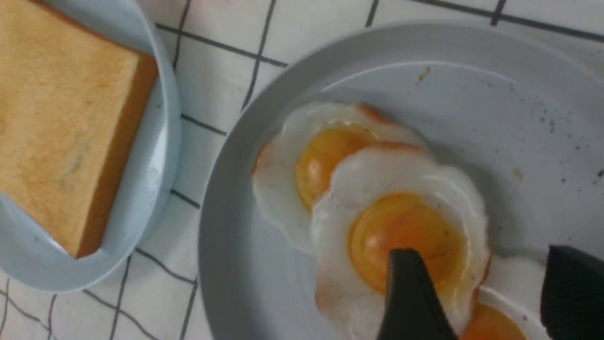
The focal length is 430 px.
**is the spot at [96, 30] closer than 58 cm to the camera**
yes

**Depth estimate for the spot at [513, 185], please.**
16.0 cm

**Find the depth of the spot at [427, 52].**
16.4 cm

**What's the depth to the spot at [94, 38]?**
21.9 cm

